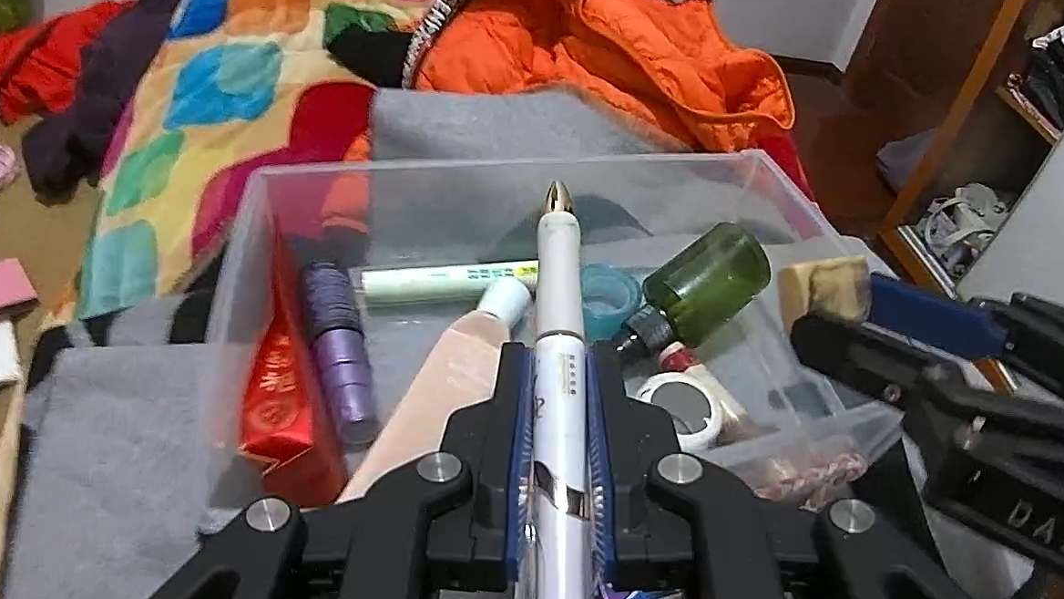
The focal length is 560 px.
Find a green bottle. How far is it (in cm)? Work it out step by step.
Pixel: (721, 269)
Edges: (685, 249), (735, 314)
Span in the image = √((735 - 685)² + (314 - 249)²) = 82 px
Physical span ≈ 4.0 cm
Distance = focal length × physical span / span in the image = 560 × 4.0 / 82 = 27.3 cm
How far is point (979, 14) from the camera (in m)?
1.54
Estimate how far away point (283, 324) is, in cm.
18.3
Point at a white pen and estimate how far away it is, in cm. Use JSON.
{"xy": [559, 429], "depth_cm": 10.1}
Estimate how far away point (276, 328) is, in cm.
18.1
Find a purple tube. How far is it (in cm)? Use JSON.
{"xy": [332, 314], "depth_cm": 22.5}
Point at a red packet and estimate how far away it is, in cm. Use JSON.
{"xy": [286, 429], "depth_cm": 14.7}
